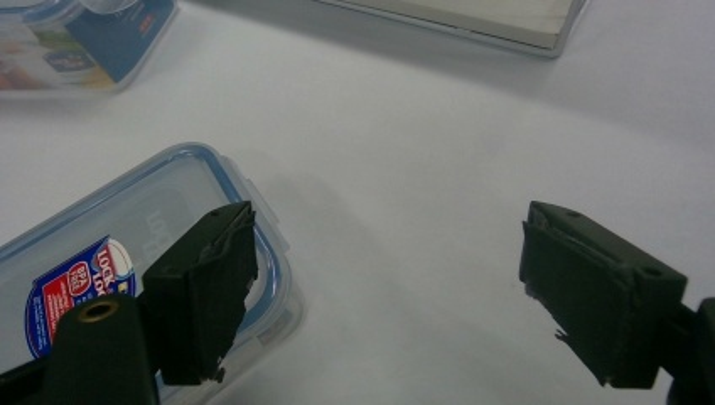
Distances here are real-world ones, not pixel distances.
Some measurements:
> Measure how far point (152, 32) and point (265, 95) are from each other.
The distance of point (152, 32) from point (265, 95) is about 130 mm.
> Depth-wise, point (152, 32) or point (117, 275): which comes first?
Looking at point (152, 32) and point (117, 275), what sits nearer the lens is point (117, 275).
> Does point (440, 118) or point (265, 95) sit farther from the camera?
Looking at point (440, 118) and point (265, 95), the one further back is point (265, 95).
> Let me know whether point (538, 49) is farther from the camera than 160 mm.
yes
> 600 mm — is point (112, 78) closer than that to the camera?
yes
> camera to point (353, 309) distance pls
Seen from the camera, point (353, 309) lies at a depth of 161 mm.
